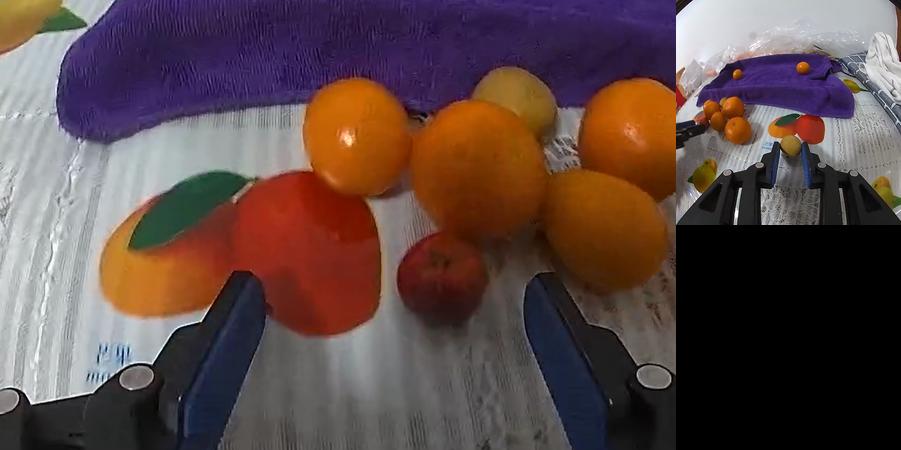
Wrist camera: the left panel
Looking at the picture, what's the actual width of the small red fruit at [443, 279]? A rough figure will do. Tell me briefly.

Looks like 2 centimeters.

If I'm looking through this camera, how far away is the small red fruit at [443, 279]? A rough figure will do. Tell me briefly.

Estimated at 12 centimeters.

